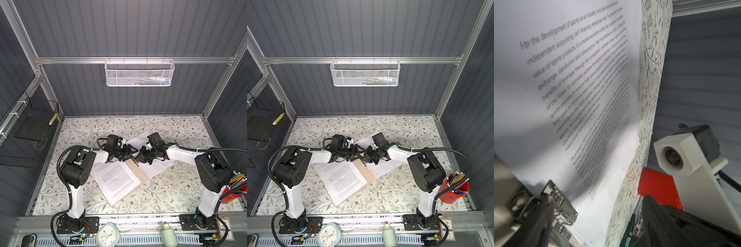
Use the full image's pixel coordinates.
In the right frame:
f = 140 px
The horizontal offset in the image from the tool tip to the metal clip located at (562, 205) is 3 centimeters to the left.
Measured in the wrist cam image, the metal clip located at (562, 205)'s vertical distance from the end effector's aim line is 2 centimeters down.
